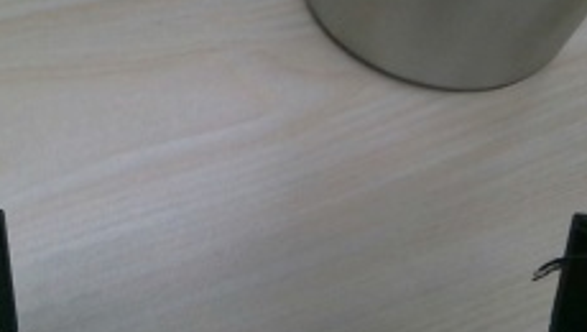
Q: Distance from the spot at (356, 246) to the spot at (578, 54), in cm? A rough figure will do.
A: 12cm
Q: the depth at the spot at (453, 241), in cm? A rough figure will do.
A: 17cm
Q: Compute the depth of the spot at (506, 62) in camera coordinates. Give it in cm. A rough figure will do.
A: 19cm
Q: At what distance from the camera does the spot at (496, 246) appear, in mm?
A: 167mm
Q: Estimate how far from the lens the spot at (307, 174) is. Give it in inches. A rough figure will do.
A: 7in
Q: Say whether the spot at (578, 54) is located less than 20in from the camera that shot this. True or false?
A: True
